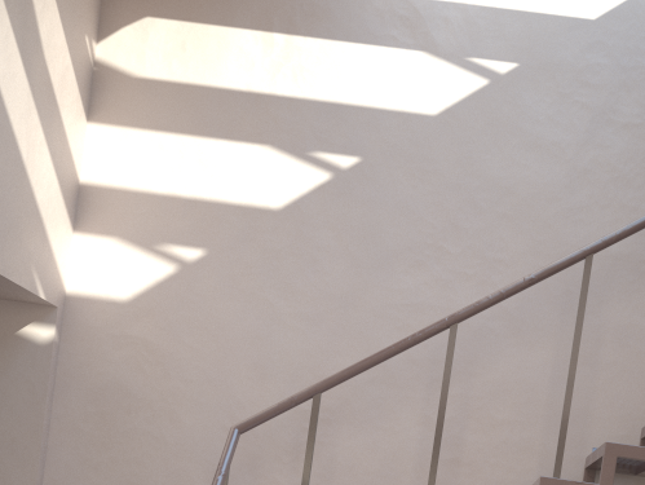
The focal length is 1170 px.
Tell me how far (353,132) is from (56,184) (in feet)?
4.86

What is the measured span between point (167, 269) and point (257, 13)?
53.1 inches

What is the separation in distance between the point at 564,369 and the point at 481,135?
1235mm

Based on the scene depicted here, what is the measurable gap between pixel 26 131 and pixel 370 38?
1.78 metres

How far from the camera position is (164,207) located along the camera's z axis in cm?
637

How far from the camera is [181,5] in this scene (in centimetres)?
660

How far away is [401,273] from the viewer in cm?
613

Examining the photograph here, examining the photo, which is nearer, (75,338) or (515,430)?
(515,430)

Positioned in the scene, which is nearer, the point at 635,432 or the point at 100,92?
the point at 635,432

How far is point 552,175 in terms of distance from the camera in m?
6.15

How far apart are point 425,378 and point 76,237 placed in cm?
192

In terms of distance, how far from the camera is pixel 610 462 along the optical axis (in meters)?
4.88

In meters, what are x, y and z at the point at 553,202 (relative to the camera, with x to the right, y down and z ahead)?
(1.16, -0.20, 6.12)

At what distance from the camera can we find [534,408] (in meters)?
5.88

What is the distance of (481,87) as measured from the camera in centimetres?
631

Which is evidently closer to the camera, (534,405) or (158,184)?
(534,405)

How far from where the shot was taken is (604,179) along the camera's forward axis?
612cm

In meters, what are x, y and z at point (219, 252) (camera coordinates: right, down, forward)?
(-0.52, 0.06, 6.28)

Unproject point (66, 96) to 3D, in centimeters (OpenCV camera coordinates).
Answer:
(-122, -65, 624)

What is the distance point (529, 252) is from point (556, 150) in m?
0.52

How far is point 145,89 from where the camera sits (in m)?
6.53
